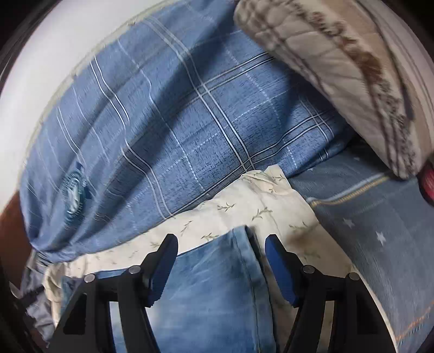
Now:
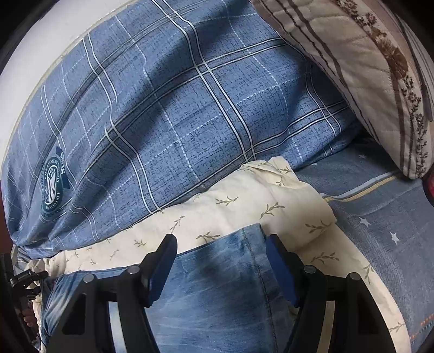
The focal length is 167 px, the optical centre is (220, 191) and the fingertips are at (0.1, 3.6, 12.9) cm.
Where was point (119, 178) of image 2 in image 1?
[136, 189]
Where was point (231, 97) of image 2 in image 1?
[228, 115]
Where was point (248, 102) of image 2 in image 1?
[242, 119]
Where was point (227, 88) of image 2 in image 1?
[224, 107]
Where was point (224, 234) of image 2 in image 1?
[221, 234]
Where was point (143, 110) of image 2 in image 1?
[153, 131]
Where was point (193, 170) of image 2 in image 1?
[198, 182]
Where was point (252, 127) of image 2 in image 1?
[247, 141]
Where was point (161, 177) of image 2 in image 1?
[172, 188]
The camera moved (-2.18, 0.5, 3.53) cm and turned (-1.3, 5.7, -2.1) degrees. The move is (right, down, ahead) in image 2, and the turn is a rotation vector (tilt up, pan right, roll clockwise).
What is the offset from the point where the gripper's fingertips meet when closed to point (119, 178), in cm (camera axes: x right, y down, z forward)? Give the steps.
In image 1: (136, 189)
Lens distortion: too large to triangulate
Estimated depth: about 22.6 cm
Right of the camera: about -15.8 cm
Down from the camera: about -2.0 cm
From the fingertips = (right, down, depth) - fingertips = (-15.8, -2.0, 22.6) - (0.1, 3.6, 12.9) = (-15.9, -5.6, 9.7) cm
Would closing now pinch that exact spot? no
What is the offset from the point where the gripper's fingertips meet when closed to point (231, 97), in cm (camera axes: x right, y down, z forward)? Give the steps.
In image 1: (228, 115)
Lens distortion: noticeable, but triangulation still works here
With the camera's turn undone = (228, 115) rotated by (1.3, -5.7, 2.1) degrees = (214, 110)
Disparity in x = 214 - 231 = -17 px
Pixels from centre = 214 - 220 = -6 px
Depth = (focal length * move right - pixels from centre * move ahead) / disparity = (167 * (-2.18) - (-6) * 3.53) / (-17) = (-364.06 - (-21.18)) / (-17) = -342.88 / (-17) = 20.2 cm
Right of the camera: about 1.5 cm
Down from the camera: about -12.8 cm
From the fingertips = (right, down, depth) - fingertips = (1.5, -12.8, 20.2) - (0.1, 3.6, 12.9) = (1.4, -16.4, 7.3) cm
Would closing now pinch that exact spot? no
